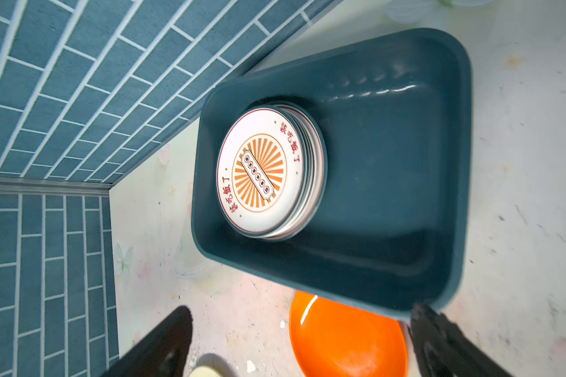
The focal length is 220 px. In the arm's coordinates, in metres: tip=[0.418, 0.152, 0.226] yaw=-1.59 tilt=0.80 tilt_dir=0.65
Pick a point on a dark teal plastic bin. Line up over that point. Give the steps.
Dark teal plastic bin: at (377, 254)
Spot straight below the gripper: (388, 252)
Gap right in the picture ≈ -0.014 m
Gap up in the picture ≈ -0.004 m
Picture right, in the arm's axes = (cos(yaw), sin(yaw)) = (cos(-1.59), sin(-1.59)) = (-0.019, -1.000)
Picture up, in the arm's axes = (-sin(yaw), cos(yaw)) = (1.000, -0.019)
Move = gap right × picture right + gap up × picture up = -0.014 × (-0.019, -1.000) + (-0.004) × (1.000, -0.019) = (-0.004, 0.014) m
Goal = tip + move = (0.418, 0.152) + (-0.004, 0.014) = (0.414, 0.166) m
Distance to move = √((-0.004)² + 0.014²) = 0.015 m
Lined up already (within 0.02 m)? 0.015 < 0.02, so yes
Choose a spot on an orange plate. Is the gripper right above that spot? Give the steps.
Orange plate: at (346, 341)
Spot straight below the gripper: (388, 252)
Gap right in the picture ≈ -0.058 m
Gap up in the picture ≈ -0.109 m
Picture right, in the arm's axes = (cos(yaw), sin(yaw)) = (cos(-1.59), sin(-1.59)) = (-0.019, -1.000)
Picture up, in the arm's axes = (-sin(yaw), cos(yaw)) = (1.000, -0.019)
Move = gap right × picture right + gap up × picture up = -0.058 × (-0.019, -1.000) + (-0.109) × (1.000, -0.019) = (-0.108, 0.060) m
Goal = tip + move = (0.418, 0.152) + (-0.108, 0.060) = (0.310, 0.212) m
Distance to move = √((-0.108)² + 0.060²) = 0.124 m
Lined up (within 0.02 m)? 0.124 ≥ 0.02, so no
